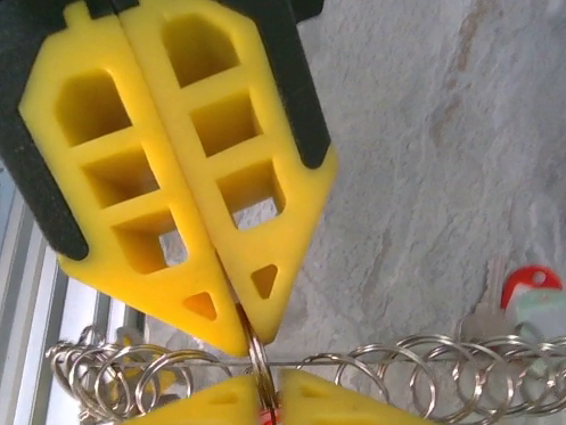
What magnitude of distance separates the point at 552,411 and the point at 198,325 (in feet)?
0.57

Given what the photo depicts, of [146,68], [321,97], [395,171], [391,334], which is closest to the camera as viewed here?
[146,68]

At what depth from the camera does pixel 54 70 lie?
69mm

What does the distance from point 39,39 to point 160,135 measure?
23 millimetres

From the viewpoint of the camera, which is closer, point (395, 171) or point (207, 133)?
point (207, 133)

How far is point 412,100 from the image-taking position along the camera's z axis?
10.57 inches

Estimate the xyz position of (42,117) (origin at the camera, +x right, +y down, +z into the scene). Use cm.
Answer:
(-3.8, -1.5, 6.9)

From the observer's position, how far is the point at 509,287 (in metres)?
0.21

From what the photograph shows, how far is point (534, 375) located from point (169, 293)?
0.528 feet

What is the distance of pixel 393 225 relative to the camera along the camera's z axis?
23.7 cm

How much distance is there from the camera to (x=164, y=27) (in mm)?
70

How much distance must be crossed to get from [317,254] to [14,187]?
207 mm

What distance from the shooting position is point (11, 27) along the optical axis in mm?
68

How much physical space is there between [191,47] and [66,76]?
0.068 ft

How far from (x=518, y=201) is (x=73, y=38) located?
22.6cm

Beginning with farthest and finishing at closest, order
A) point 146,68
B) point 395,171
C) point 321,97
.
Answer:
point 321,97 → point 395,171 → point 146,68

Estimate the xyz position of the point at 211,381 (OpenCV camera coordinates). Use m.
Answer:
(-0.035, 0.083, 0.214)

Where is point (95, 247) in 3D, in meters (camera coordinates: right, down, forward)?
(-0.032, 0.006, 0.074)

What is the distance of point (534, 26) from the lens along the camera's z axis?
27.7cm

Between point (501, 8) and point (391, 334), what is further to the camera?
point (501, 8)

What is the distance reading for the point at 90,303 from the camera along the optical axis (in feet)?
0.81

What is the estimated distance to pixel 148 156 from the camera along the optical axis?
73 mm

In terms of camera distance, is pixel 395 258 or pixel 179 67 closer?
pixel 179 67
